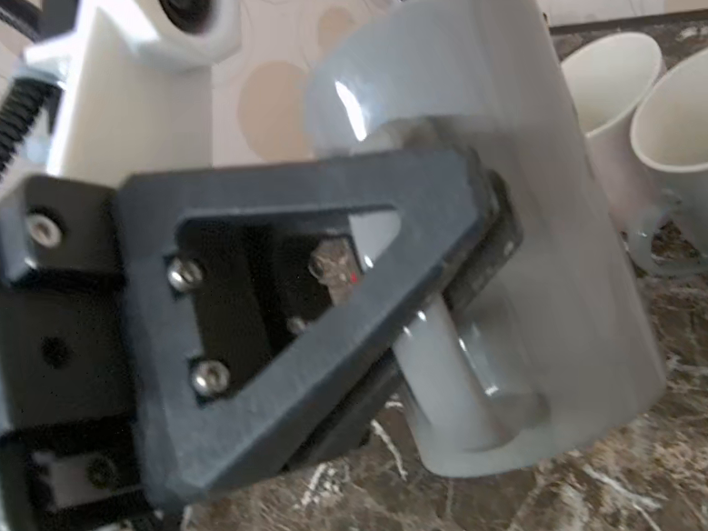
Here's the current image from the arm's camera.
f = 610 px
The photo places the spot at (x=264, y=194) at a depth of 12.5 cm.
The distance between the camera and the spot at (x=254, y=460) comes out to 12.1 cm.
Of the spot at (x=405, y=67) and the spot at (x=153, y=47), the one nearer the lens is the spot at (x=405, y=67).
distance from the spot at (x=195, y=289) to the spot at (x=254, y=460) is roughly 3.5 cm
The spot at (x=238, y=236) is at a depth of 14.5 cm.
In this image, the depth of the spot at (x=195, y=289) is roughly 13.0 cm.
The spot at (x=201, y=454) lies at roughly 11.9 cm from the camera.
